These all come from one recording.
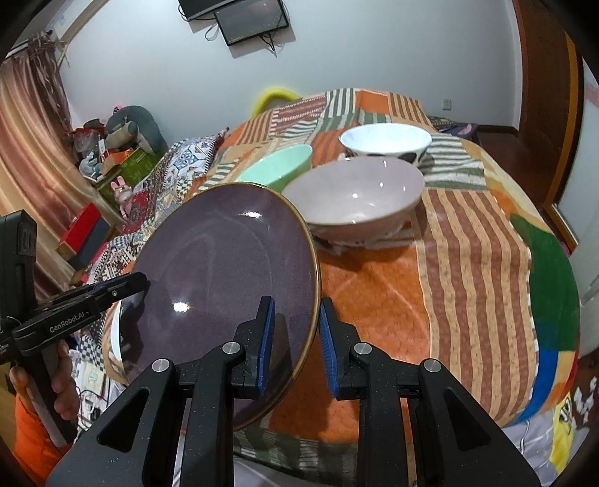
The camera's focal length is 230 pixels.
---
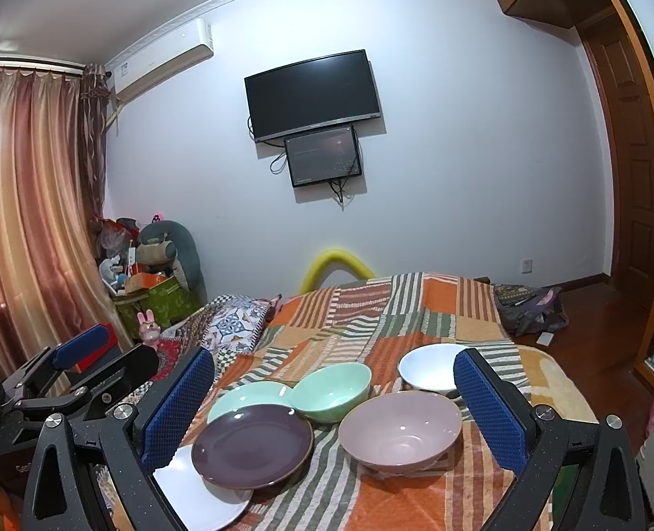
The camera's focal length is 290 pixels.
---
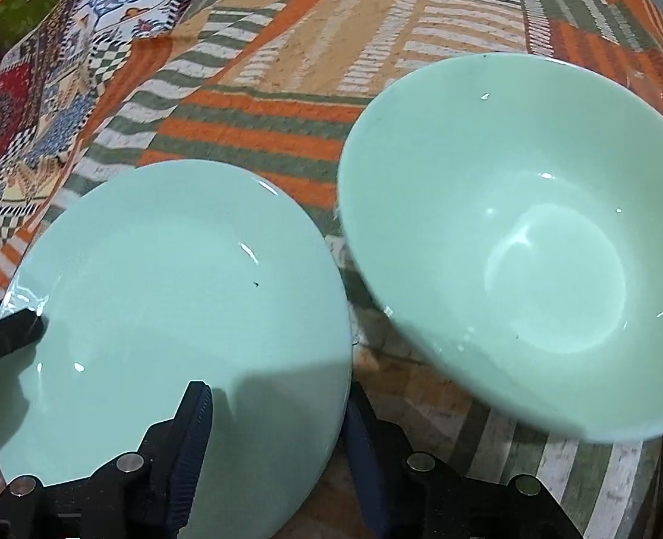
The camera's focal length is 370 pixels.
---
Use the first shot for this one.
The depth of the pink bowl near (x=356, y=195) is 27.9cm.
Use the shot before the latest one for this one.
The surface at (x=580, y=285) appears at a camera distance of 156.6cm.
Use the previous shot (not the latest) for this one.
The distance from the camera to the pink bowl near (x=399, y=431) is 34.8cm.
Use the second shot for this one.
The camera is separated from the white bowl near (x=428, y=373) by 46.4cm.
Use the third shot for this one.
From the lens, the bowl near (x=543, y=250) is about 12.8cm away.
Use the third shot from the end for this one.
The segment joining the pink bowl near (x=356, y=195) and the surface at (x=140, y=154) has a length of 166.9cm.
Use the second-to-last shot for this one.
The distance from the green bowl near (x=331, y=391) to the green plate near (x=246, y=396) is 18.4cm.
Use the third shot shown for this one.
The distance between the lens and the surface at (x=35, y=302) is 15.1cm.
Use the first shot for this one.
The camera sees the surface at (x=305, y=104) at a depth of 69.4cm.
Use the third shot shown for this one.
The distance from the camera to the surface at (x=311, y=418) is 10.9cm.
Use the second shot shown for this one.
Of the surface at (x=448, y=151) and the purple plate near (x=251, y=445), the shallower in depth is the purple plate near (x=251, y=445).
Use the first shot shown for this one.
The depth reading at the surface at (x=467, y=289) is 16.6cm.
